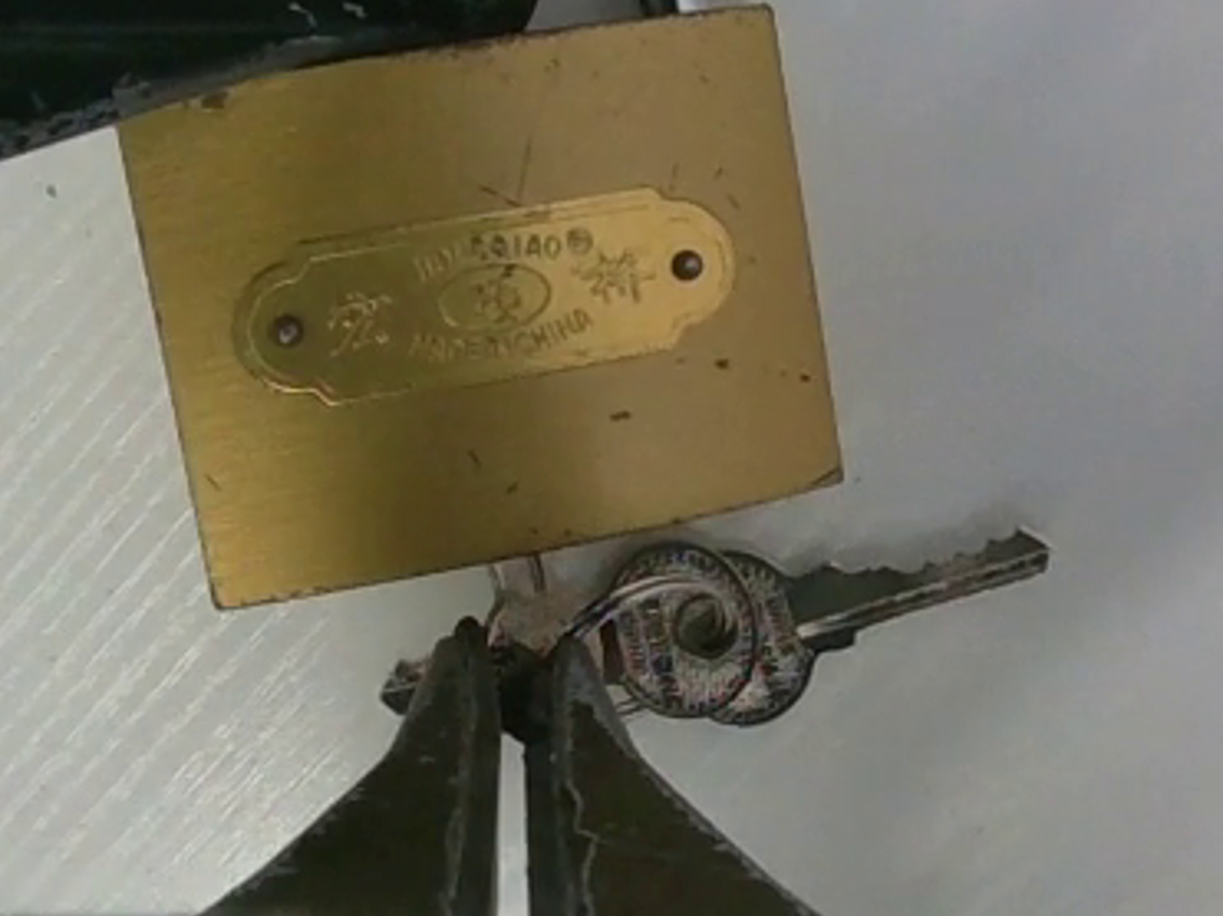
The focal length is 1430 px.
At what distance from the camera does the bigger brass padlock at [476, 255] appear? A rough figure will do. 14 cm
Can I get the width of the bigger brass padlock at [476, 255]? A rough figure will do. 6 cm
